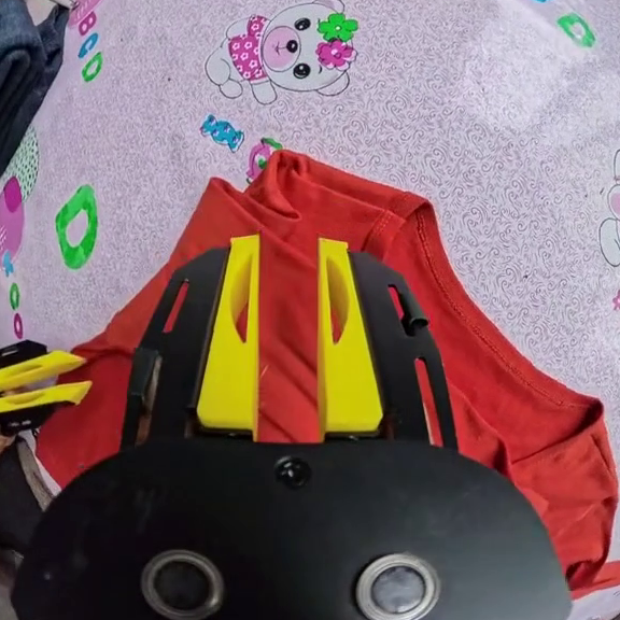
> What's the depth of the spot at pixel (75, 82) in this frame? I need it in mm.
About 320 mm.
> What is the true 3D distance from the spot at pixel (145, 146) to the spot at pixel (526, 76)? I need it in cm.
About 46.2 cm.
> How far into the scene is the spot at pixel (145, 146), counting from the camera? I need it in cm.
About 30.8 cm.
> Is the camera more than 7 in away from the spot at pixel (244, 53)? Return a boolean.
True
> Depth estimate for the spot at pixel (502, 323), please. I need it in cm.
About 26.2 cm.
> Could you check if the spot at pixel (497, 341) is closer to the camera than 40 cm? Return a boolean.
True
